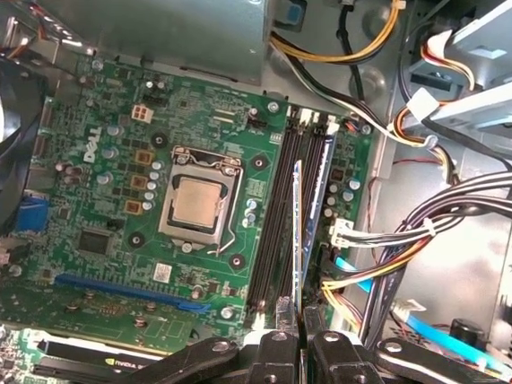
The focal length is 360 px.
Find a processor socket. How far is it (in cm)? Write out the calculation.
Location: (204, 179)
Endpoints: (192, 242), (209, 152)
Apparent size = sqrt((209 - 192)**2 + (242 - 152)**2) = 92 px
True size ~ 6.7 cm
Depth = focal length * true size / apparent size = 360 * 6.7 / 92 = 26.2 cm
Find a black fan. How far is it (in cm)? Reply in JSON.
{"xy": [18, 91], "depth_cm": 19.2}
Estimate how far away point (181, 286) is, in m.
0.264
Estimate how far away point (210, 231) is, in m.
0.260
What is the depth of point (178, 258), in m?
0.263
